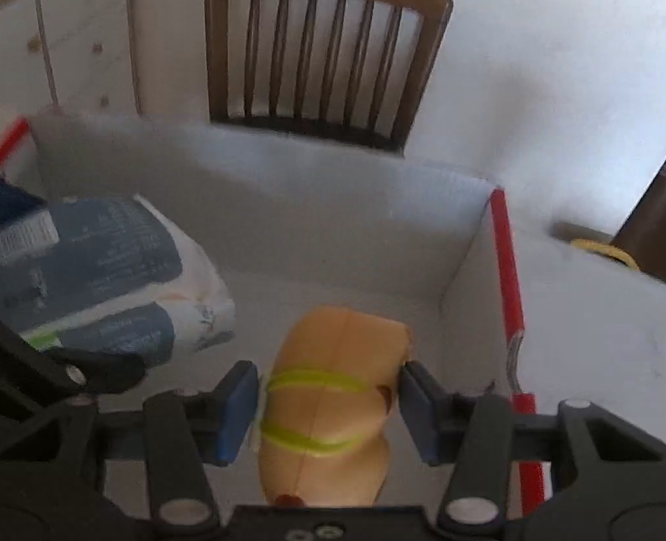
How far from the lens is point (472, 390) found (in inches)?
9.16

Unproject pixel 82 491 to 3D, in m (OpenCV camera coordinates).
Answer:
(-0.035, 0.031, 0.057)

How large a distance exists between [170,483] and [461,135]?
109.1cm

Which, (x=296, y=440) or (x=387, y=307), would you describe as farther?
(x=387, y=307)

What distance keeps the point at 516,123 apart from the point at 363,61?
36.6 centimetres

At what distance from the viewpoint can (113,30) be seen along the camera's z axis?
89.5 centimetres

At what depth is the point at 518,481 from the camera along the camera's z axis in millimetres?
164

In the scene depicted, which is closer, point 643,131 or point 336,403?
point 336,403

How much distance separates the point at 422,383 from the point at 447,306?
0.20 metres

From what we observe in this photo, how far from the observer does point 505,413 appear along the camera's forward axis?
0.283ft

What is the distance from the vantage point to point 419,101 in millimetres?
938

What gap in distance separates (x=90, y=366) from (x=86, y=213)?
7.5cm

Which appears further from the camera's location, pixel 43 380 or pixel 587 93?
pixel 587 93

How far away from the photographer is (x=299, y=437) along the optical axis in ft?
0.40

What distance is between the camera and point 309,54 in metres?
0.91

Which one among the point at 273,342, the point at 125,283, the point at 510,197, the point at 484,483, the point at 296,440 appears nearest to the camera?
the point at 484,483

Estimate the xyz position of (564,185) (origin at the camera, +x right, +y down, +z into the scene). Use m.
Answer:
(0.565, -0.204, 1.083)

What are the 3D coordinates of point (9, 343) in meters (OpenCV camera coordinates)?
(-0.094, 0.022, 0.118)

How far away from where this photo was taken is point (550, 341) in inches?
12.86

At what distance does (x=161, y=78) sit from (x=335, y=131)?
1.541 feet

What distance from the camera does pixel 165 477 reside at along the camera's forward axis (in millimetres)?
65

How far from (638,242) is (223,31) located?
1647 mm

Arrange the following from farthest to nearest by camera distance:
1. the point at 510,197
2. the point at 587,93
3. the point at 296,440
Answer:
the point at 510,197 > the point at 587,93 > the point at 296,440
